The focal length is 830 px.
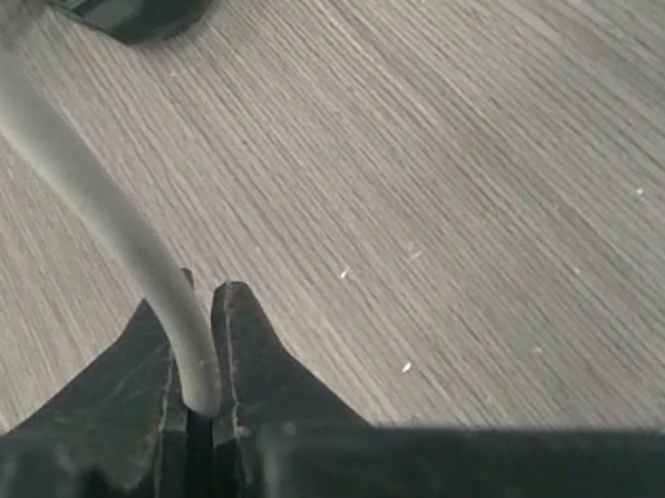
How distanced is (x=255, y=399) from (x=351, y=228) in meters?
0.175

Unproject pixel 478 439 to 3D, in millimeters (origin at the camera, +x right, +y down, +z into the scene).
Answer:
(6, 8, 36)

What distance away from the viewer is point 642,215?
0.745ft

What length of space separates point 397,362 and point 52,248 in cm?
15.2

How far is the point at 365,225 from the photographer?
10.29 inches

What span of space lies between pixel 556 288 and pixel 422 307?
38 mm

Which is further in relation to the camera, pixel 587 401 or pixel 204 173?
pixel 204 173

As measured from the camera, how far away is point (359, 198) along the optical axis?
26.4 cm

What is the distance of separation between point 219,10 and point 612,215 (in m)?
0.159

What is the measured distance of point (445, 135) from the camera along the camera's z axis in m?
0.255

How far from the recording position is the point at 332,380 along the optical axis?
257 millimetres

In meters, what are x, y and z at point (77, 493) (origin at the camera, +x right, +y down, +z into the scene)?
(-0.012, 0.011, 0.037)

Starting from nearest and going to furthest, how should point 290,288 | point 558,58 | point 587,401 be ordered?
point 587,401 < point 558,58 < point 290,288

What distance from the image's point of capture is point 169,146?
11.90 inches

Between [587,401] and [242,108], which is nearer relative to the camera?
[587,401]

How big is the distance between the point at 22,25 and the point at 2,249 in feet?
0.341

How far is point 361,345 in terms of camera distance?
0.255 metres

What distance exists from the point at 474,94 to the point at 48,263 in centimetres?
17.5

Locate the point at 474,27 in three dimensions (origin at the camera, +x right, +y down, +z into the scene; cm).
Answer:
(4.2, -6.8, 25.7)

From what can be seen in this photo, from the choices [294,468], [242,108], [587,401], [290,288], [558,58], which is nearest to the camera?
[294,468]

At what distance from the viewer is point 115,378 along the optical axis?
0.095 metres

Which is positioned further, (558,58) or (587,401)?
(558,58)

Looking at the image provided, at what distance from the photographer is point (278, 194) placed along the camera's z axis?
278 millimetres
